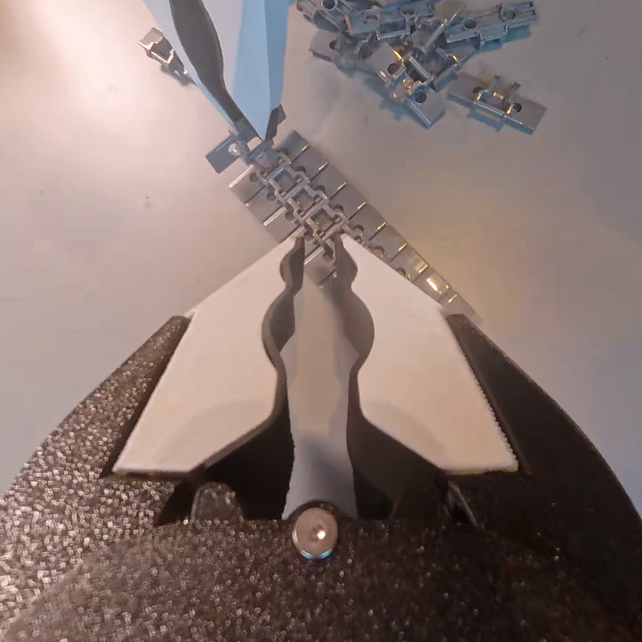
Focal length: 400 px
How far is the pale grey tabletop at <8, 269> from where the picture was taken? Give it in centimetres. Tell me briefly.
In this image, the depth of the pale grey tabletop at <8, 269> is roughly 18.1 centimetres.
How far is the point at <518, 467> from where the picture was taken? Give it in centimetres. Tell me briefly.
In this image, the depth of the point at <518, 467> is roughly 6.7 centimetres.
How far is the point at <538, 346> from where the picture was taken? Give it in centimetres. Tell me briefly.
In this image, the depth of the point at <538, 346> is roughly 14.7 centimetres.
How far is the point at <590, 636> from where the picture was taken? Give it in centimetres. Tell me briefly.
In this image, the depth of the point at <590, 636> is roughly 4.7 centimetres.
